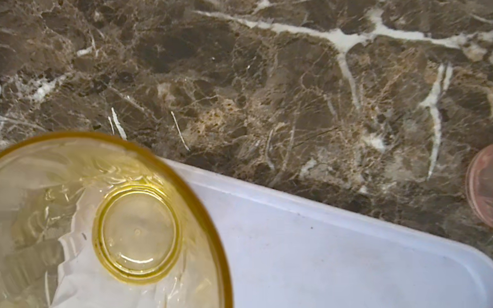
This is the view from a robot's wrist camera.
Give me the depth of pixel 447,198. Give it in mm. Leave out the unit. 260
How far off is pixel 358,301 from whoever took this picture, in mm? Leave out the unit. 238
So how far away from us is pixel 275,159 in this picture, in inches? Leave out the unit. 9
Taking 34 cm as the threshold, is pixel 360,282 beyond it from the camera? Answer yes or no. no
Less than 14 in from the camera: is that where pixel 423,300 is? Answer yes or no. yes
